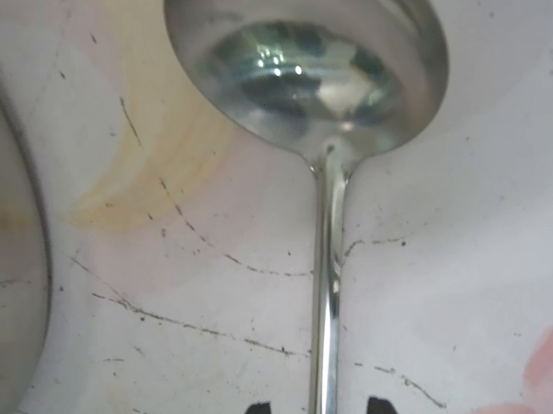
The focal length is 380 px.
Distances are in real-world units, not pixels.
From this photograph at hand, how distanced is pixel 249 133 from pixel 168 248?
5.7 centimetres

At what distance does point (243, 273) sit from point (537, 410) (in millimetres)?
117

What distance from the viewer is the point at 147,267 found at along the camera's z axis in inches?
6.44

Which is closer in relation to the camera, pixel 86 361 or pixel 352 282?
pixel 352 282

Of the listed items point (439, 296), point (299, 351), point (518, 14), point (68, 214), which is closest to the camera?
point (518, 14)

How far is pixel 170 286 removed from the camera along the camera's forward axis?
0.532ft

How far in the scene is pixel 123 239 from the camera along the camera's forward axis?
0.540 ft

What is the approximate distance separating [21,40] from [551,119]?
195 millimetres

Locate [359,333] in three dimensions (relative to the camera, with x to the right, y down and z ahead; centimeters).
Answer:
(3.2, 4.5, 14.0)

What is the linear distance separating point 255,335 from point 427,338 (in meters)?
0.067

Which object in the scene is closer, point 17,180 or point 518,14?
point 518,14

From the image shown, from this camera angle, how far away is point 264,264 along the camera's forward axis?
0.146 metres

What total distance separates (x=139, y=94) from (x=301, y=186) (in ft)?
0.230

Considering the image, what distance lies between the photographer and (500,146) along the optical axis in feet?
0.369

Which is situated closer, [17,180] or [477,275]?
[477,275]

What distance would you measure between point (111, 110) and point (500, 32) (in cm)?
14.0

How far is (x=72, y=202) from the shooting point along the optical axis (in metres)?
0.169

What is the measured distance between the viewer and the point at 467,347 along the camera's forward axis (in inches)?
5.04

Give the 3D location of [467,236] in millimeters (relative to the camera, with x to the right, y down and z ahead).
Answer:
(65, 9, 121)

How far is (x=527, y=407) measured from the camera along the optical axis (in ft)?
0.411

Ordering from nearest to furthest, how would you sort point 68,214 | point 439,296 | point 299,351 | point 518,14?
point 518,14
point 439,296
point 299,351
point 68,214

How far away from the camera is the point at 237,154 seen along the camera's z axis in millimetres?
141

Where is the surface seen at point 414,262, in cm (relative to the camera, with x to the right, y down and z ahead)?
(4.9, 1.8, 12.8)
